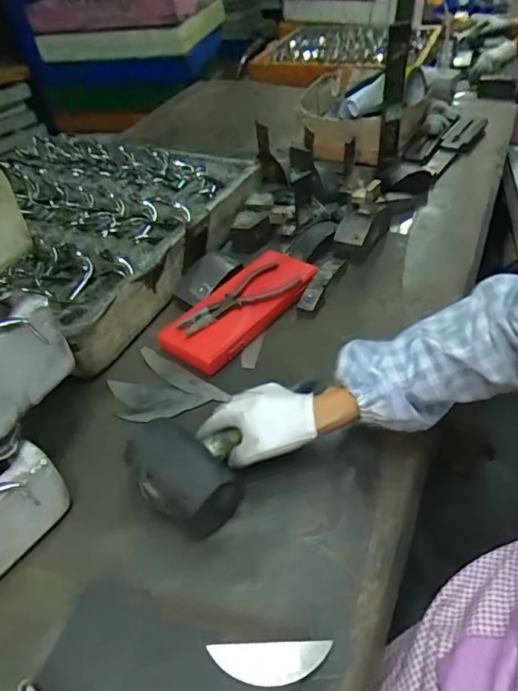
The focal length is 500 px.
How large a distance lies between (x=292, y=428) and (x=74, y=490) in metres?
0.241

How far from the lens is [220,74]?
8.607ft

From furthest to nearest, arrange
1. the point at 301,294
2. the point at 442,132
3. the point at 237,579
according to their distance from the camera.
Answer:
the point at 442,132, the point at 301,294, the point at 237,579

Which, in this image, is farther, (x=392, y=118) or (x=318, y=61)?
(x=318, y=61)

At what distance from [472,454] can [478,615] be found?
1.021 m

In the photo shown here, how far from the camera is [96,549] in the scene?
490mm

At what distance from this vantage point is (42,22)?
5.415 ft

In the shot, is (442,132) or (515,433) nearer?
(442,132)

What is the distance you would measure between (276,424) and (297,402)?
31 millimetres

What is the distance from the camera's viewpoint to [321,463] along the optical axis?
0.549 metres

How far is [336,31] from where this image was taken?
7.118 ft

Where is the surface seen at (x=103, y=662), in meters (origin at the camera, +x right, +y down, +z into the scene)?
(-0.125, 0.256, 0.402)

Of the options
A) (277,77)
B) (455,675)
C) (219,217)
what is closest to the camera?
(455,675)

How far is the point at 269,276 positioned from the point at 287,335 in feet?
0.372

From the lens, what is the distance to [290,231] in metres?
0.904

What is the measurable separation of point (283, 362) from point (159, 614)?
1.118ft

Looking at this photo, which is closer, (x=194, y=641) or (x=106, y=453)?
(x=194, y=641)

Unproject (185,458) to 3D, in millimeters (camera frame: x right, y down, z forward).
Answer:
(-69, 106, 469)

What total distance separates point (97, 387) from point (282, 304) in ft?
0.913

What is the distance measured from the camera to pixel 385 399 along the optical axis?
0.468 meters

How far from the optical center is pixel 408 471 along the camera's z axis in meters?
0.533

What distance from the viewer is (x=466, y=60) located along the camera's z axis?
1.813m

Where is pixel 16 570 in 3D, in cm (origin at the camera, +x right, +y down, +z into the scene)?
(-23.1, 21.4, 47.4)
